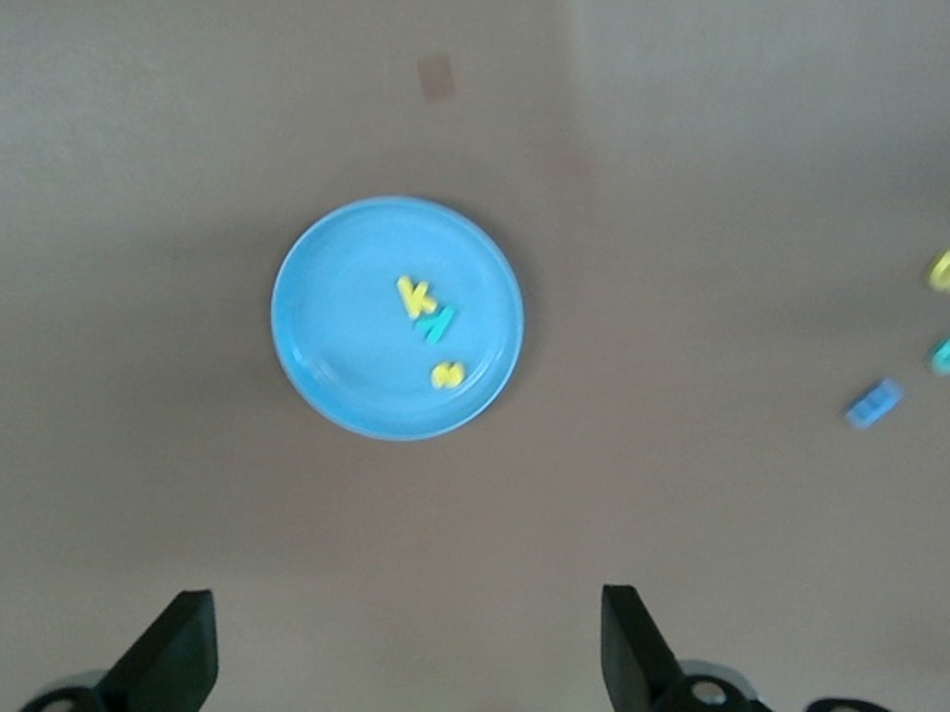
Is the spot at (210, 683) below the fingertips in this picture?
Yes
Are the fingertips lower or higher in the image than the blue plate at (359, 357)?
Lower
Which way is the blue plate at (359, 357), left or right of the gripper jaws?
Left
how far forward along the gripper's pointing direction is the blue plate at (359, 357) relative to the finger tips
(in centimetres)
Roughly 38.4 centimetres
